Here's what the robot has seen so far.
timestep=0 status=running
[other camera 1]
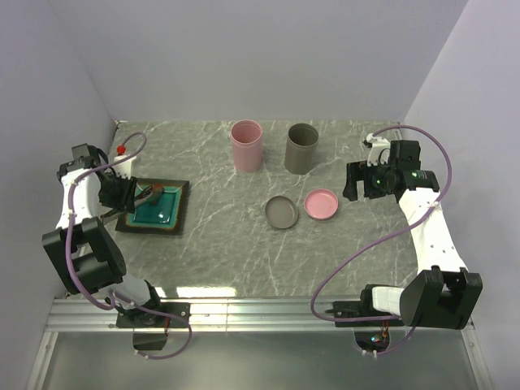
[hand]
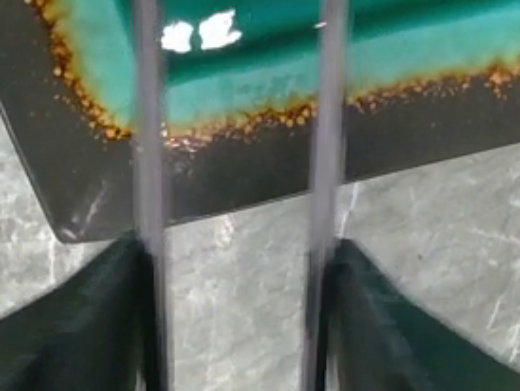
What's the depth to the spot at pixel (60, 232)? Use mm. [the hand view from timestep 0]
233 mm

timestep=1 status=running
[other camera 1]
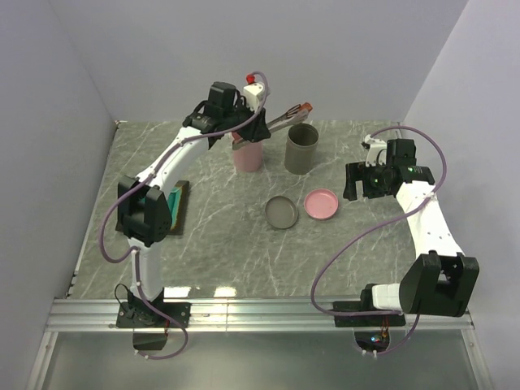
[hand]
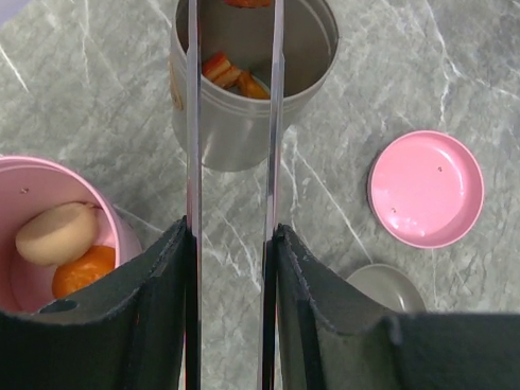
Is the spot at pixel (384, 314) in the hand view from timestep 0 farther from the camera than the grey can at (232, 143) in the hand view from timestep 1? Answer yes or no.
no

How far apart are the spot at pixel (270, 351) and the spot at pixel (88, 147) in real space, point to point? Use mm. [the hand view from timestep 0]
123 mm

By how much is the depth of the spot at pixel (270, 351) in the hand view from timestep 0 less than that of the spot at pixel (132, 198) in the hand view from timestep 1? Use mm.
67 mm

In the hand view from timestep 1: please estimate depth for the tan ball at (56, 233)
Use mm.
297 mm

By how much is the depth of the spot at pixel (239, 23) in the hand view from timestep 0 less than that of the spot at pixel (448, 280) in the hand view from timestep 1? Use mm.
195 mm

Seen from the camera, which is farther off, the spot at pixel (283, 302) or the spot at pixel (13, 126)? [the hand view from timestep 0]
the spot at pixel (283, 302)

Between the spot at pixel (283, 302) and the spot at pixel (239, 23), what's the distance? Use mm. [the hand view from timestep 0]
116 mm

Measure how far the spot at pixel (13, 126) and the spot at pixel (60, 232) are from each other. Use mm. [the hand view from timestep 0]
37 mm

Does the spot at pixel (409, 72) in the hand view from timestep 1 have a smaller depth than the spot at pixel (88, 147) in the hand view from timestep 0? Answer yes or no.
no

